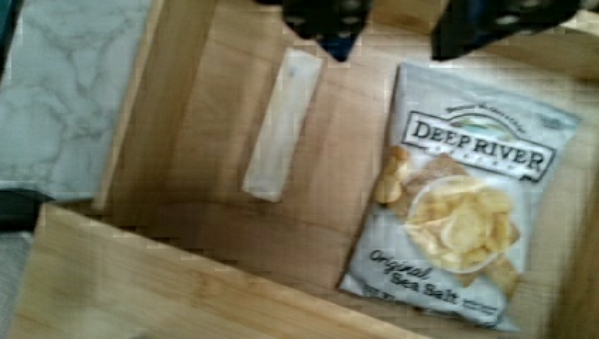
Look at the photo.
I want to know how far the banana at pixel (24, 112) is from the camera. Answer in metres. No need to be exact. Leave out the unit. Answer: banana not visible
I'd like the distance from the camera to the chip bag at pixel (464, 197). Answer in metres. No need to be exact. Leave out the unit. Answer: 0.31
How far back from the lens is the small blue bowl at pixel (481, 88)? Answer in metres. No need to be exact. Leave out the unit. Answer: not in frame
